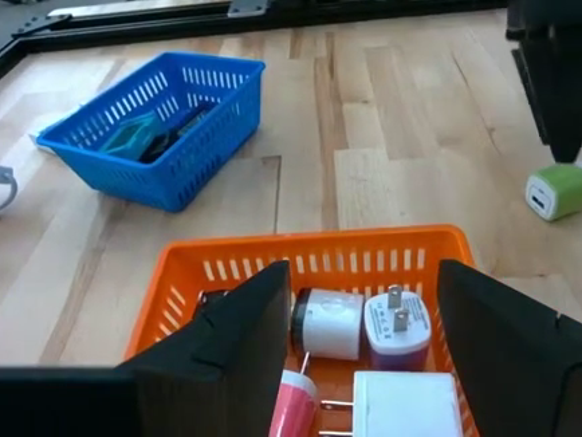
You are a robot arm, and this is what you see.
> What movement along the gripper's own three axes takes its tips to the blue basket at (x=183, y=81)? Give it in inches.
left: 5.9 in; up: 0.8 in; forward: 12.9 in
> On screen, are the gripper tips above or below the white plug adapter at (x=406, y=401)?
above
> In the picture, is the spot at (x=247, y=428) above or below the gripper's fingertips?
below
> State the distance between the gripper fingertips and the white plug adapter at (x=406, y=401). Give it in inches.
3.8 in
